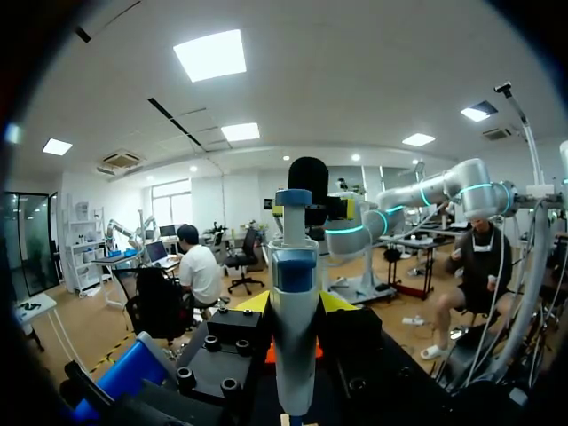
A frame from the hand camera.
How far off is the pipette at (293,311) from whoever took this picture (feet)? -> 0.3 feet.
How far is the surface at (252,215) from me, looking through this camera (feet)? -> 16.9 feet.
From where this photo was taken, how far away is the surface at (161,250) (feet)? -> 6.1 feet.
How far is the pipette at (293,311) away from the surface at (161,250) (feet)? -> 7.8 feet.
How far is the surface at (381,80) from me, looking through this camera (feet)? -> 5.1 feet.
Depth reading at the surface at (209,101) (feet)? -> 6.0 feet.
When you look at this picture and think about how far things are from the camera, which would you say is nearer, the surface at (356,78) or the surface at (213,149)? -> The surface at (356,78).
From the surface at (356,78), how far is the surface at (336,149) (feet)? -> 7.8 feet.
